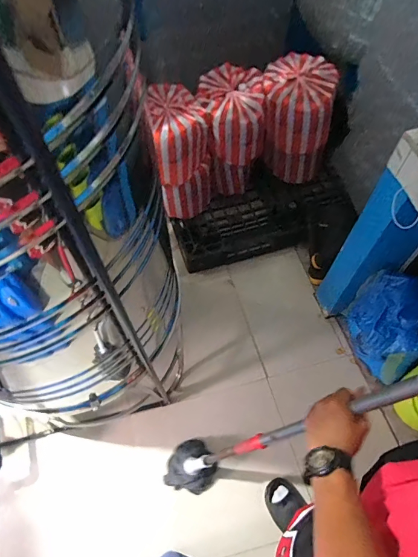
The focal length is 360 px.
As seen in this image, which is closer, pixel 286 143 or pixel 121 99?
pixel 121 99

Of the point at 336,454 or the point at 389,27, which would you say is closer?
the point at 336,454

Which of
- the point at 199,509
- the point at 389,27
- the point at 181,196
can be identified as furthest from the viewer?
the point at 181,196

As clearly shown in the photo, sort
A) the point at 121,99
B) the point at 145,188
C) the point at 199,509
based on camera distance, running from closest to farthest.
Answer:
1. the point at 121,99
2. the point at 145,188
3. the point at 199,509

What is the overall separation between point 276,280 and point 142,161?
1116 millimetres

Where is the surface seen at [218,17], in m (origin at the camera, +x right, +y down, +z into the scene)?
(0.032, -1.181, 1.943)

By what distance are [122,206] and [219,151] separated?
977mm

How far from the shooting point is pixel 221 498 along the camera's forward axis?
1.246 m

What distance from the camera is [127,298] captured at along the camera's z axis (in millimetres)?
1049

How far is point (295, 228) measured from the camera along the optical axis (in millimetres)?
1812

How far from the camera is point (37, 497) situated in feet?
4.013

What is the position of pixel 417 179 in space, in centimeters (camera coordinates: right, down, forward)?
(52.2, -23.3, 100.0)

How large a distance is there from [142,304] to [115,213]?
0.372 metres

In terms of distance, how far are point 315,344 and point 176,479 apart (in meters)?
0.856

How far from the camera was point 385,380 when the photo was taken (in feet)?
4.572

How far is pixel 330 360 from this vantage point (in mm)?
1576

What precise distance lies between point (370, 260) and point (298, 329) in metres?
0.478

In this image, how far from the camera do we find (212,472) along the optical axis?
4.040 feet

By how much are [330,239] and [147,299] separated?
1041mm

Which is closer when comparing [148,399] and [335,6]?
[148,399]

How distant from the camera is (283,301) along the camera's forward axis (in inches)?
68.64

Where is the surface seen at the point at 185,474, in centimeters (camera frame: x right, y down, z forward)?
(-8.7, 70.9, 118.7)

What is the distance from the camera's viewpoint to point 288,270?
1.789 metres
